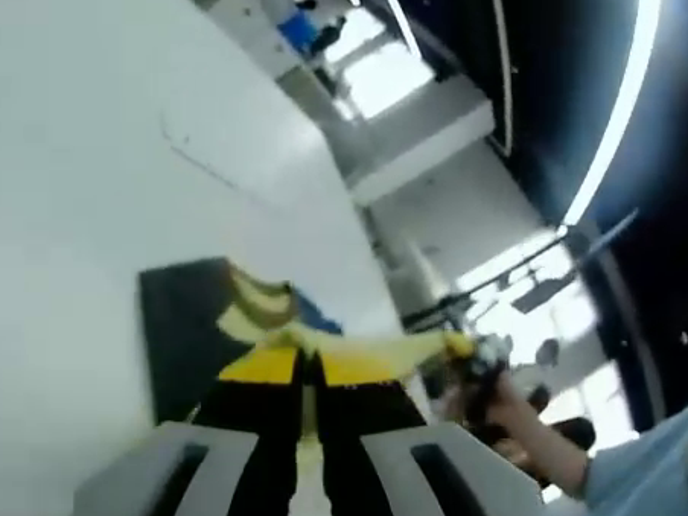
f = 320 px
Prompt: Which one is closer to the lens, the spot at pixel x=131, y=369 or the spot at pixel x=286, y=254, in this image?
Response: the spot at pixel x=131, y=369

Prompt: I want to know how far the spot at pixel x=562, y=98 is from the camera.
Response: 2507 millimeters

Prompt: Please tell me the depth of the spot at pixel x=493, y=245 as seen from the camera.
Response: 4383 millimeters

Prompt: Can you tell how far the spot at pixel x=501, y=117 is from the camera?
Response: 3997 millimeters

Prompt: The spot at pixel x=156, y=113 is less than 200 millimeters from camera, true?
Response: no

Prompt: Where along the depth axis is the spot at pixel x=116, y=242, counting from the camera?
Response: 205 millimeters

